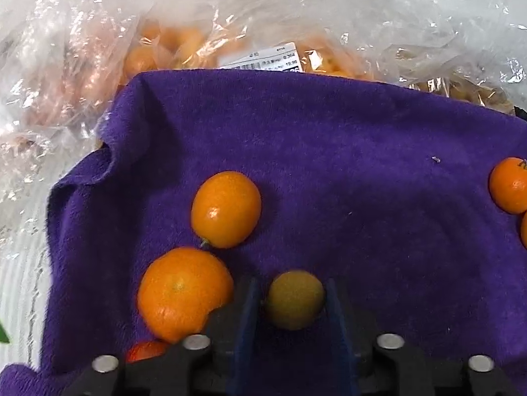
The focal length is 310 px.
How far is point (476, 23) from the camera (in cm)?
19.6
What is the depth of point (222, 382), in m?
0.067
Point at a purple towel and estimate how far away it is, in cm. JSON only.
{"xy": [370, 178], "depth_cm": 18.5}
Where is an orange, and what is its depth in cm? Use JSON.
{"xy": [188, 281], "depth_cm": 10.5}
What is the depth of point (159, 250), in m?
0.138
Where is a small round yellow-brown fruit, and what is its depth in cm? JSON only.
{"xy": [296, 297], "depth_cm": 11.4}
